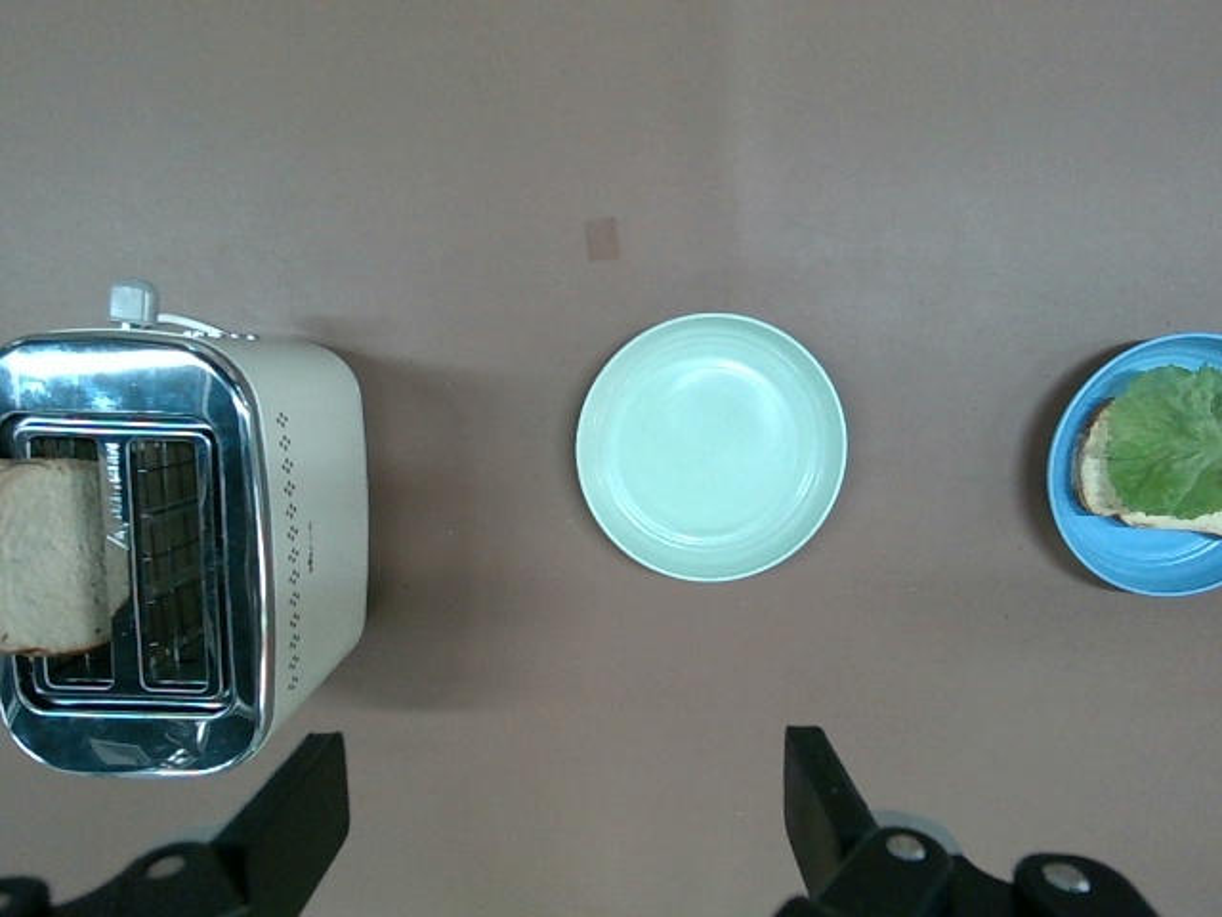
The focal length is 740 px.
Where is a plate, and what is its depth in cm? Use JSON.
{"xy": [711, 428], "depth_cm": 55.6}
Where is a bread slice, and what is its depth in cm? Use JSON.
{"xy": [52, 543], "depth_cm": 37.6}
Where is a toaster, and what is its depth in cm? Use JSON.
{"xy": [222, 438], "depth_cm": 38.2}
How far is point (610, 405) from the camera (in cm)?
54.6
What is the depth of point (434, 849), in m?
0.614
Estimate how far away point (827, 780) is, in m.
0.125
